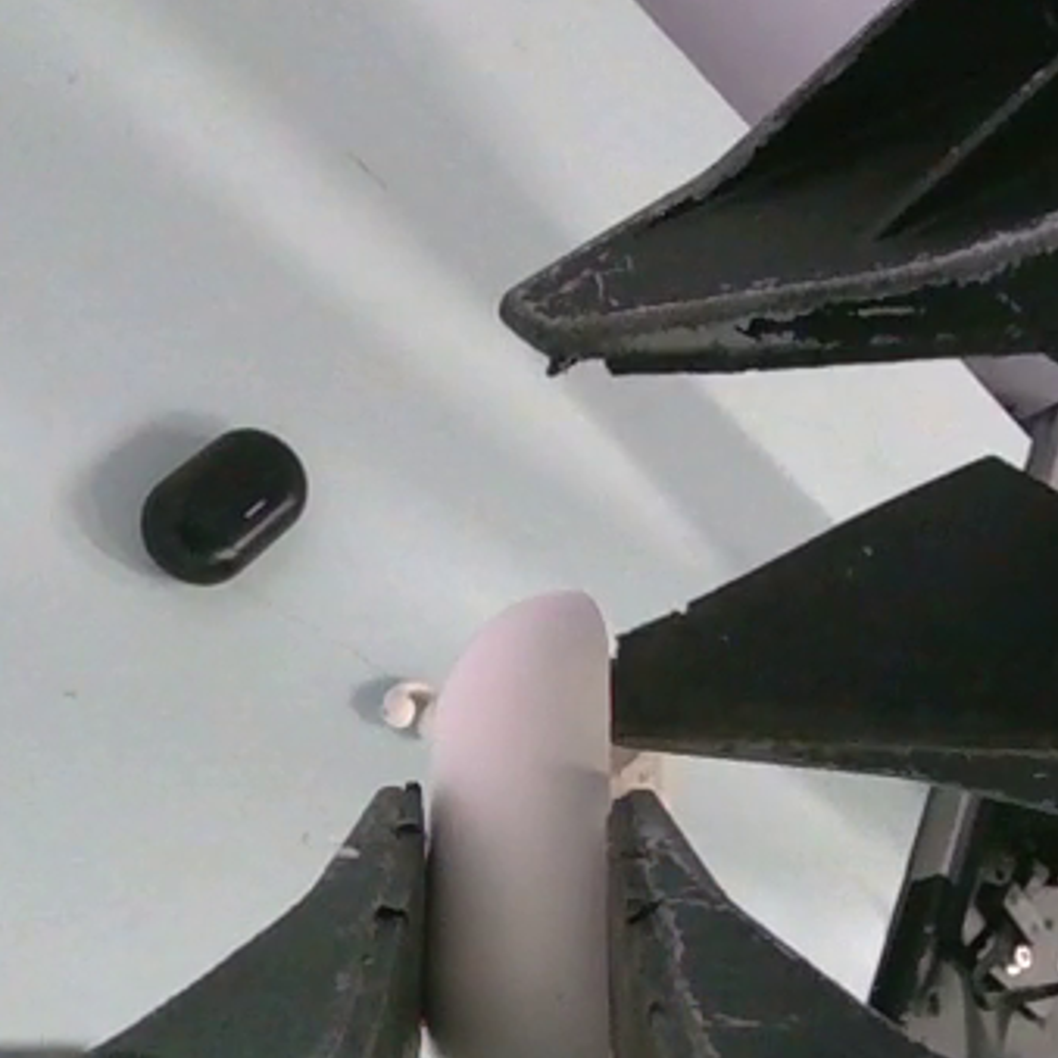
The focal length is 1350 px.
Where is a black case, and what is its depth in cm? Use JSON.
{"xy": [223, 507], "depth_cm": 44.9}
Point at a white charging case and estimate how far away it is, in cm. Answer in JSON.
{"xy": [522, 716], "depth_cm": 13.9}
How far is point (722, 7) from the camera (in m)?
0.752
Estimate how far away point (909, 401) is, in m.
0.755
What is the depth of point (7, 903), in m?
0.390
